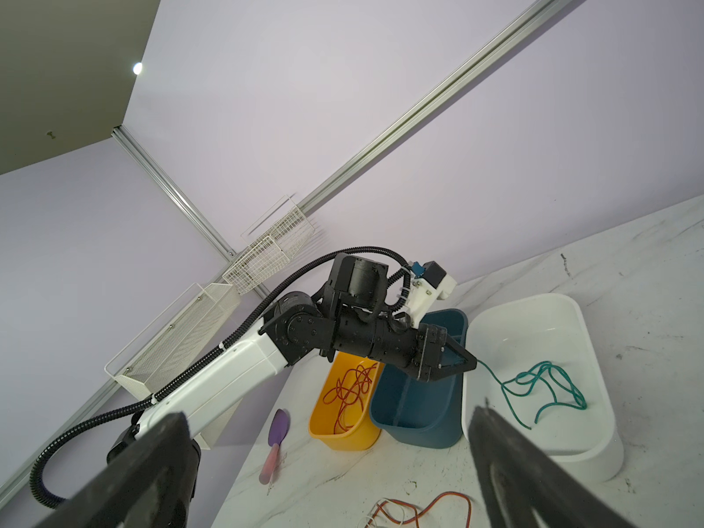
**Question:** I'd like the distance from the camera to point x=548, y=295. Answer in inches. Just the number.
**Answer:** 19.5

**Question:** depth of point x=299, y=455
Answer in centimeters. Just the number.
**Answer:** 68.9

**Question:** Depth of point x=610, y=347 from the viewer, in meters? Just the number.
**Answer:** 0.449

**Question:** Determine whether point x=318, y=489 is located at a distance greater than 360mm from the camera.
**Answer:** Yep

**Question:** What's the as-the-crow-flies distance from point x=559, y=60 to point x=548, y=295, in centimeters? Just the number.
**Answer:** 36.1

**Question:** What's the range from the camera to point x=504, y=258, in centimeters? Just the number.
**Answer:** 73.5

